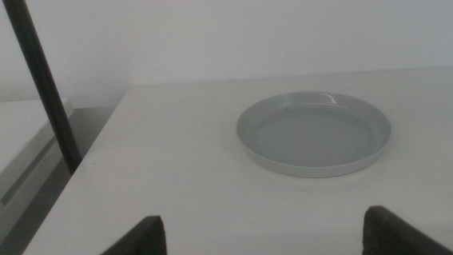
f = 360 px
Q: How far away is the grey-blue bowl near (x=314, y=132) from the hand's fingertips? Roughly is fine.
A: approximately 0.36 metres
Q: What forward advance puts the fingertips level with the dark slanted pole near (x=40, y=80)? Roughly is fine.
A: approximately 0.29 metres
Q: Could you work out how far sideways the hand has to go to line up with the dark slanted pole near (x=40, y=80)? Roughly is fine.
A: 0.23 metres left
